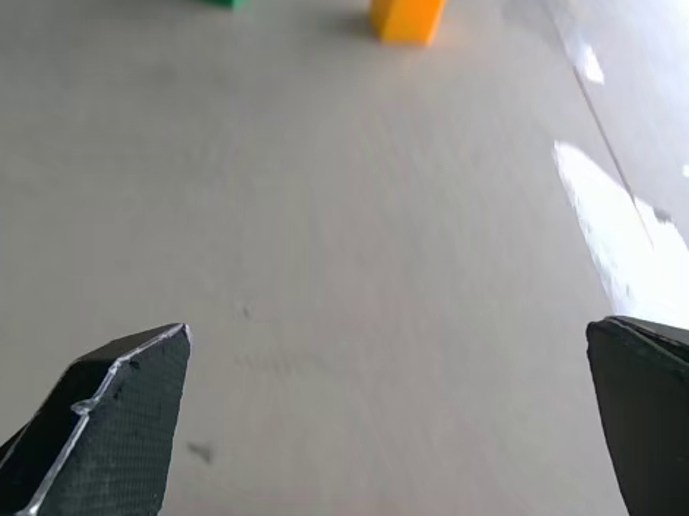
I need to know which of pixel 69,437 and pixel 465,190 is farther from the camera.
pixel 465,190

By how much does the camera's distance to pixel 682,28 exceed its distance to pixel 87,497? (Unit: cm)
34.8

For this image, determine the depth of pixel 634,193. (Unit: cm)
29.7

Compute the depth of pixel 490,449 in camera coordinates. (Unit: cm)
19.9

